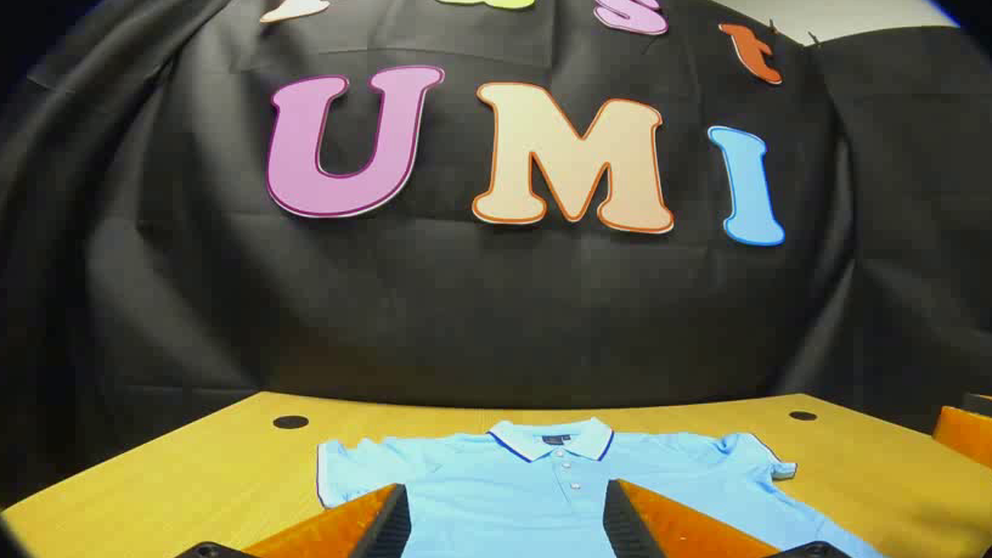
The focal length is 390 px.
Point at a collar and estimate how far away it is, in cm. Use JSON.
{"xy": [591, 434], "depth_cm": 48.7}
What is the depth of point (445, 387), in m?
0.638
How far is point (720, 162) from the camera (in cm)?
60.6
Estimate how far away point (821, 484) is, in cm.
31.0
